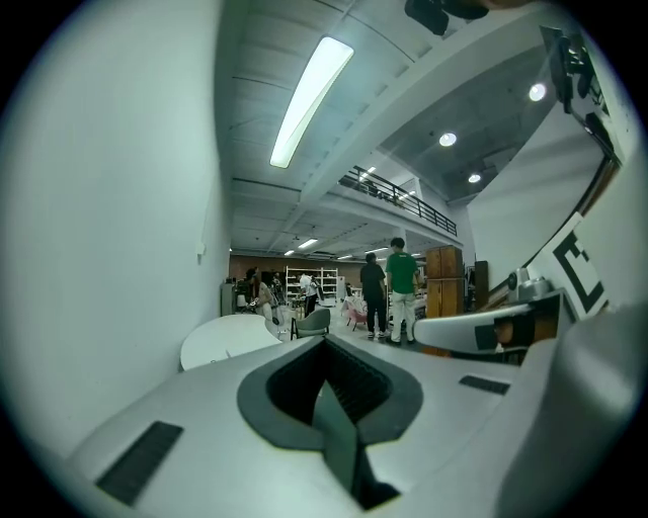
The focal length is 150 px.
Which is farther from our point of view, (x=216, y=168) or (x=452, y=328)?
(x=216, y=168)

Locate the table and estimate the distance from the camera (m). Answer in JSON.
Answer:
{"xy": [228, 339], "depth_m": 0.810}

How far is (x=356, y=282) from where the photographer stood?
6.238 metres

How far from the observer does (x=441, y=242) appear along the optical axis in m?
4.860

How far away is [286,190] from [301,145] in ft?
3.211

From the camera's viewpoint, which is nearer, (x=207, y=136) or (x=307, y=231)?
(x=207, y=136)

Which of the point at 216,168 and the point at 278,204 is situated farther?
the point at 278,204

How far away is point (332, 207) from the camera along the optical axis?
102.88 inches

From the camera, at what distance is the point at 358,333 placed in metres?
3.592

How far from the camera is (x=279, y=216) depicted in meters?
3.484

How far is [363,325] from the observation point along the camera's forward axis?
427.7 cm

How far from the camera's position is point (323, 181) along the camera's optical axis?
72.66 inches

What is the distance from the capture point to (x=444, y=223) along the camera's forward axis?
5443 mm

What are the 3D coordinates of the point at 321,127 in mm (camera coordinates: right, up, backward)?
(0, 1325, -1238)

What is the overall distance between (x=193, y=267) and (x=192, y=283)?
0.114 m

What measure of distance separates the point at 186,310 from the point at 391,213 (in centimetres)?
388.3

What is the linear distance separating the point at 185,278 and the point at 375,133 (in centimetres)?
181.1

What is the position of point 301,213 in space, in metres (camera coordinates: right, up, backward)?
(-0.403, 0.945, -2.961)
